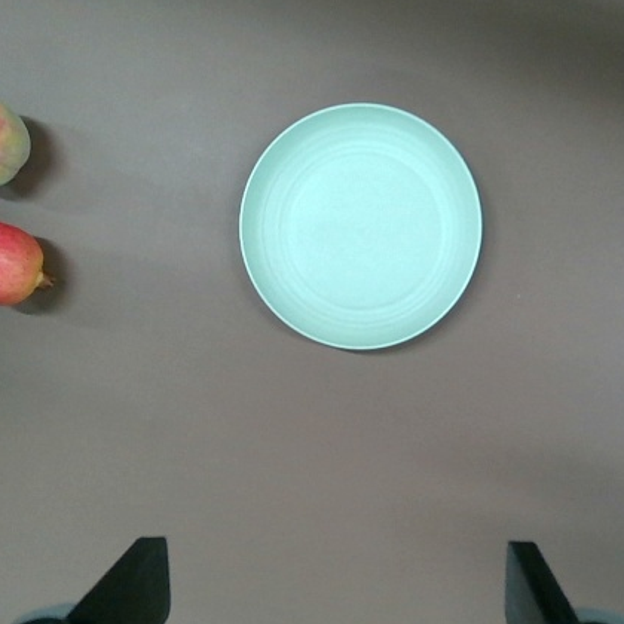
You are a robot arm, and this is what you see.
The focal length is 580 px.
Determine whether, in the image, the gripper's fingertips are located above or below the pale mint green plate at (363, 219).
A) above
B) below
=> B) below
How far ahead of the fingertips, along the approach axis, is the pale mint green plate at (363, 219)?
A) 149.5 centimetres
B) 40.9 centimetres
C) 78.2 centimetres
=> B) 40.9 centimetres
